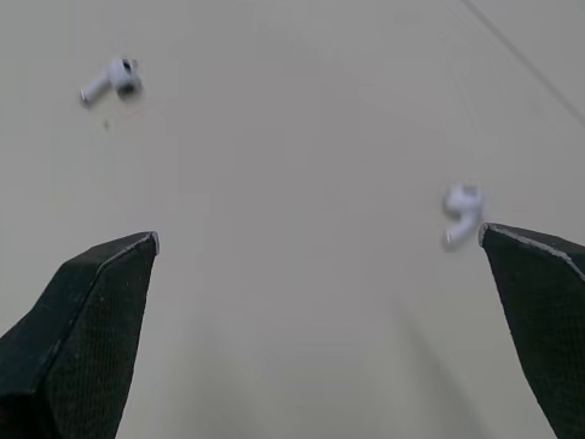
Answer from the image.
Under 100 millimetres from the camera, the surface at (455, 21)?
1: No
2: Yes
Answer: 1: No
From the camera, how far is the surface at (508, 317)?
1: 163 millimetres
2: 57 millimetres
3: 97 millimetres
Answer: 3: 97 millimetres
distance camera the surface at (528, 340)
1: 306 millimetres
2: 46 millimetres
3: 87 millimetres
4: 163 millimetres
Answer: 3: 87 millimetres
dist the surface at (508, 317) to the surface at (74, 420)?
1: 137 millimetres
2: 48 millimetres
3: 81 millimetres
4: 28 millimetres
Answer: 3: 81 millimetres
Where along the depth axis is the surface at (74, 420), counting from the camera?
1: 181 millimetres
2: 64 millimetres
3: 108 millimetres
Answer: 2: 64 millimetres
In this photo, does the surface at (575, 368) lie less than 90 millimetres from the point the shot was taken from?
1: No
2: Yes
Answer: 2: Yes
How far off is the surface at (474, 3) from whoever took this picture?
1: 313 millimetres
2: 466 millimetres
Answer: 1: 313 millimetres
